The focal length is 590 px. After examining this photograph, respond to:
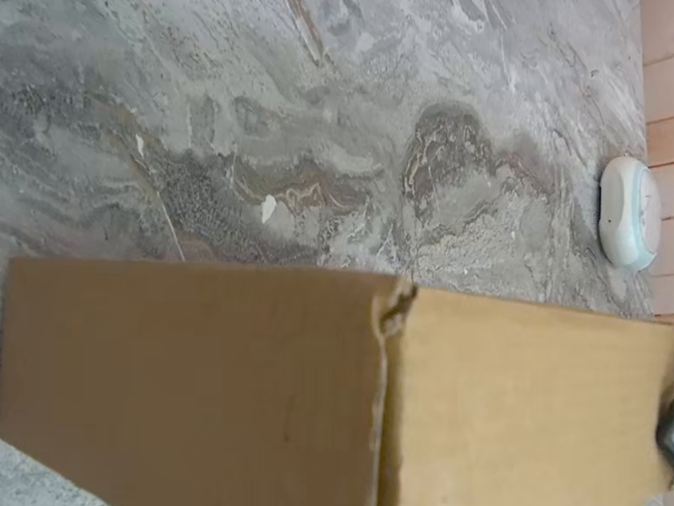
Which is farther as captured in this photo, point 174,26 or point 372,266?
point 372,266

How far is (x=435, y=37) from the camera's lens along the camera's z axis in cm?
38.6

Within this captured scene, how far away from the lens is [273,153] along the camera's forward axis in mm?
278

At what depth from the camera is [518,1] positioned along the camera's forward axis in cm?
48.0

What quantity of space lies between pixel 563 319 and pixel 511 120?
358mm

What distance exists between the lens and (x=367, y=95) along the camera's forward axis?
33.1 centimetres

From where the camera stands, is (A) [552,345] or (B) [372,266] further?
(B) [372,266]

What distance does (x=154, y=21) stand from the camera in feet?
0.788

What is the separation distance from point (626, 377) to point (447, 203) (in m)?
0.232

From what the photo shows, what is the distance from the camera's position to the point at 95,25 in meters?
0.223

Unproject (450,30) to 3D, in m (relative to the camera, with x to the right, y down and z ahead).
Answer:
(0.076, -0.134, 0.400)

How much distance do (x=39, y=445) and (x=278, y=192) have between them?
147 millimetres

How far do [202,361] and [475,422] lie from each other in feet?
0.168

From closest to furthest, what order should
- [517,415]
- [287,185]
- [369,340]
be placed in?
[369,340]
[517,415]
[287,185]

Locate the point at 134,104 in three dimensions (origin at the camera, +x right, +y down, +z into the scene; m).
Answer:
(-0.074, -0.049, 0.230)

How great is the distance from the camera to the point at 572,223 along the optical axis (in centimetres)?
53.4

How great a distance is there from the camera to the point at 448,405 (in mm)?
90

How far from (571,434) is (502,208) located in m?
0.322

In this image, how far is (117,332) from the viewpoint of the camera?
13.5cm

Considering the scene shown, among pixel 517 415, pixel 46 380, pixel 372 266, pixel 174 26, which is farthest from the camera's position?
pixel 372 266

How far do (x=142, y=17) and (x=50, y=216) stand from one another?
0.081 metres

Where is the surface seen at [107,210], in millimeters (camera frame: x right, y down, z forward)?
(-81, -13, 218)

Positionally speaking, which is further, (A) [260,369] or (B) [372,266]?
(B) [372,266]
